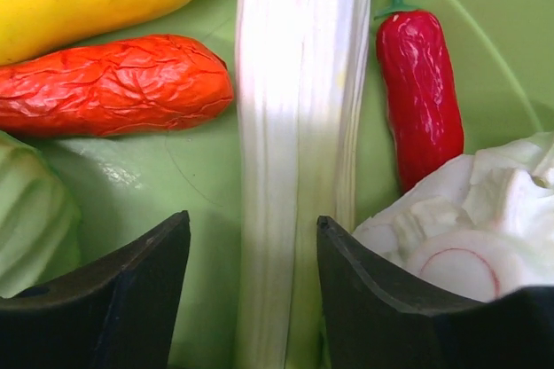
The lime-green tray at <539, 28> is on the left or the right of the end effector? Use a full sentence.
The side of the gripper that the lime-green tray at <539, 28> is on is the right.
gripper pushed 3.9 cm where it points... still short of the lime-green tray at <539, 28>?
Yes
